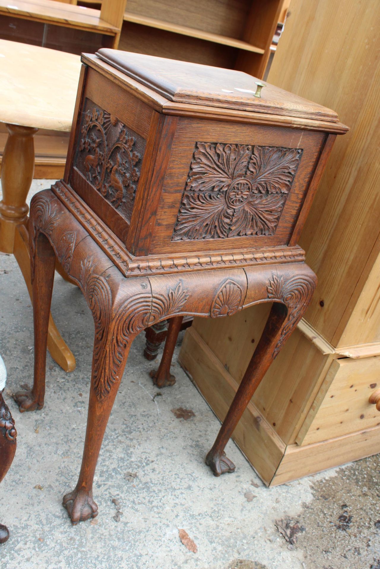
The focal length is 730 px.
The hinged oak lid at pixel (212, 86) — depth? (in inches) Roughly 49.6 in.
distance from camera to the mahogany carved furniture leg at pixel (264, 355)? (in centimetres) Roughly 155.7 cm.
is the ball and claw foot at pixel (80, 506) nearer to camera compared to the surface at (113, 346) No.
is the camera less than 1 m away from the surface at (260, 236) No.
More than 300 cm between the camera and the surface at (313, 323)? No.
